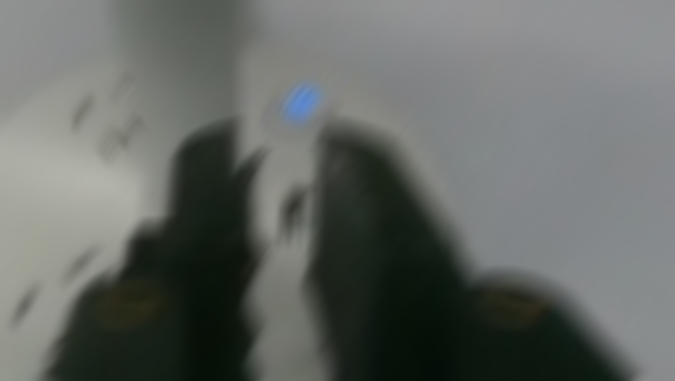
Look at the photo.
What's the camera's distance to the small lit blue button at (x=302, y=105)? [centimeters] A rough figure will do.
I'd say 18 cm.
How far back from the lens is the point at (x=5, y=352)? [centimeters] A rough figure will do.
Estimated at 14 cm.
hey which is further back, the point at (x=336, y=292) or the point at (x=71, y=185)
Looks like the point at (x=71, y=185).
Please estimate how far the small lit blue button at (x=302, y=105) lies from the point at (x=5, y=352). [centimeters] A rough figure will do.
Roughly 9 cm.
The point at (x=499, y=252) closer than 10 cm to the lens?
no
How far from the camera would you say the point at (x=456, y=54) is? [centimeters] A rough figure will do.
Maybe 25 cm.
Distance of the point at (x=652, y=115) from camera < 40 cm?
yes
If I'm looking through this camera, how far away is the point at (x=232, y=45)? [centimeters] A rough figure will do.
The depth is 13 cm.
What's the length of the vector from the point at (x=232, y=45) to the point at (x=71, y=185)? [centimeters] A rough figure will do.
The distance is about 6 cm.
